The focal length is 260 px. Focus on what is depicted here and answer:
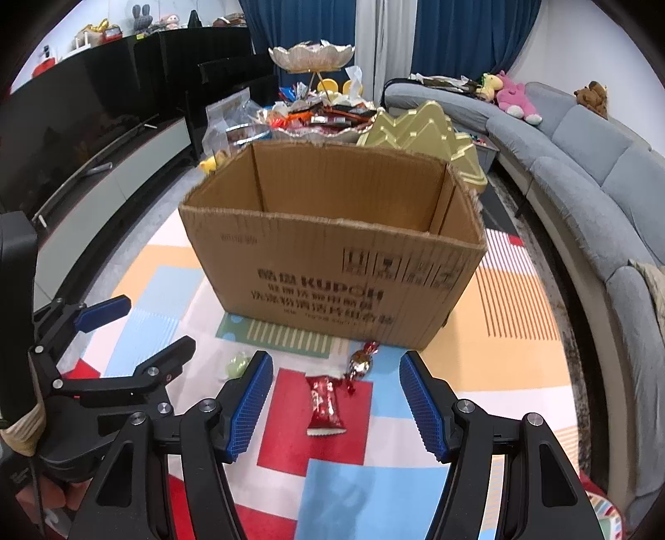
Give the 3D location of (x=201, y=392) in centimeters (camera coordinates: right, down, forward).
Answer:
(-14.5, 11.5, 23.1)

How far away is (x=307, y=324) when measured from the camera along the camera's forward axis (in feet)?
0.86

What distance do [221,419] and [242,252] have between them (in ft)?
0.47

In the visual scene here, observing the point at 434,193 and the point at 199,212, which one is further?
the point at 434,193

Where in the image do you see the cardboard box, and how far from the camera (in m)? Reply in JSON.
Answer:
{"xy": [333, 270], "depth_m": 0.186}

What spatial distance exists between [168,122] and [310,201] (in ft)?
5.46

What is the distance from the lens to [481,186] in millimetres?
314

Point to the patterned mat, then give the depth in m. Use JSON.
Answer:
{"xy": [333, 490], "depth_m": 0.178}

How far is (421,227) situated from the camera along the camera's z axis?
0.31 metres

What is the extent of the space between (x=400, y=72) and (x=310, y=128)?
2301mm

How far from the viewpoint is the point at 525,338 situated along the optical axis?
271 mm

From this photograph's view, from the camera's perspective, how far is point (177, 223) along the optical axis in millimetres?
410

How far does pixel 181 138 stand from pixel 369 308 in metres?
1.74

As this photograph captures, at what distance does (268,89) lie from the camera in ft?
5.90

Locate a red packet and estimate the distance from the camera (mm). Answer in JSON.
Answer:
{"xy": [325, 404], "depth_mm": 213}

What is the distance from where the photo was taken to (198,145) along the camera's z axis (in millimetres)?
1469

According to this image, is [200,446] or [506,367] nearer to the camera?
[200,446]

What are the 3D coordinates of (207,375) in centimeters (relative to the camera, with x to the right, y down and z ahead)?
(-14.1, 9.8, 24.4)

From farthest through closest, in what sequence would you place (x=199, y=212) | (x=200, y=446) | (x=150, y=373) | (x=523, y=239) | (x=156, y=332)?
(x=523, y=239)
(x=156, y=332)
(x=199, y=212)
(x=150, y=373)
(x=200, y=446)

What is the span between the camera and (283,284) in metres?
0.21
